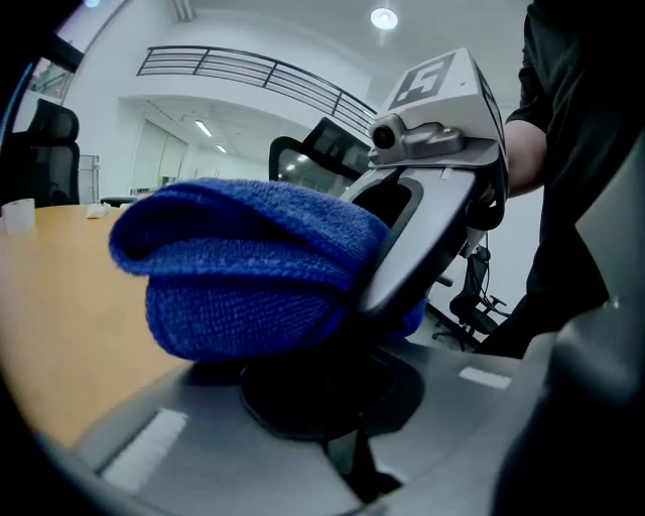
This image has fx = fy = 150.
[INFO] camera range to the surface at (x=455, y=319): 161.4 cm
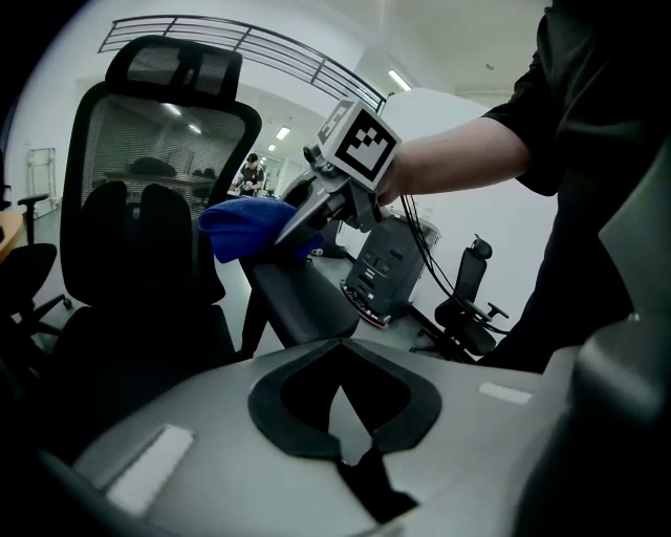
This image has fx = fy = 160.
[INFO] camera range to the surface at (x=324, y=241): 260.6 cm
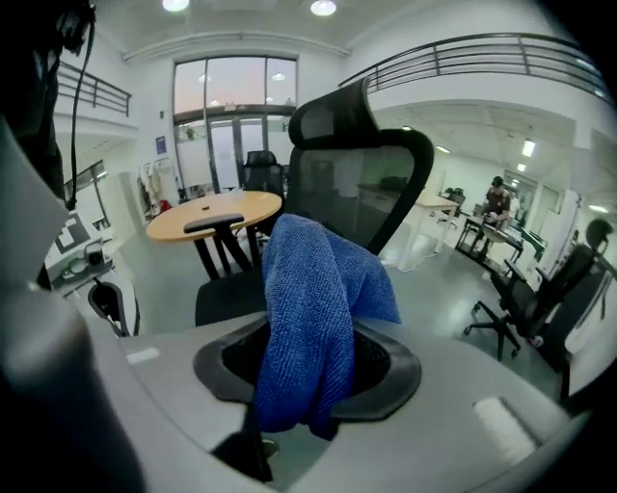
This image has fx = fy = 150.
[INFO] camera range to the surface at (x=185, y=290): 121.4 cm
